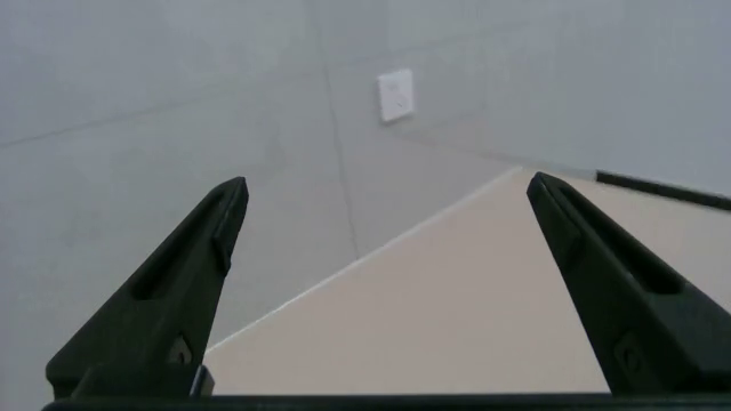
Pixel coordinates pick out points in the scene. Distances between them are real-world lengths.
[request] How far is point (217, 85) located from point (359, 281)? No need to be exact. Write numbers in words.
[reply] Forty-five centimetres
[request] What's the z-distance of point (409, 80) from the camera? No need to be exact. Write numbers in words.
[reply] Seventy-seven centimetres
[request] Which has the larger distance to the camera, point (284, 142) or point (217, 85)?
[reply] Point (284, 142)
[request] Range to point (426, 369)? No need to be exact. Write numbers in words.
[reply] Fifty-seven centimetres
